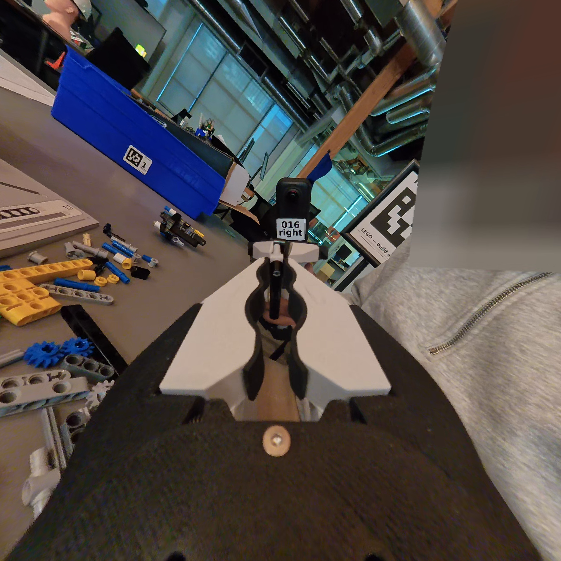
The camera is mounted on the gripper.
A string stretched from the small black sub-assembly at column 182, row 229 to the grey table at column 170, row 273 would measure 0.105 meters.
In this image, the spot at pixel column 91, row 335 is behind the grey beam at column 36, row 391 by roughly 0.035 meters.
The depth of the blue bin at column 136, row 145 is 0.408 meters.
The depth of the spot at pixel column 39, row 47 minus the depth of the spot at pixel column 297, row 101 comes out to -3.151 meters.
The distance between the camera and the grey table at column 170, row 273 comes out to 0.259 meters.
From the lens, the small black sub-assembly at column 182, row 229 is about 0.338 meters away.
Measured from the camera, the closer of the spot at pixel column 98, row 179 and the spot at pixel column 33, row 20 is the spot at pixel column 98, row 179.
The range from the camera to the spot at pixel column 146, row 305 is 0.196 meters.
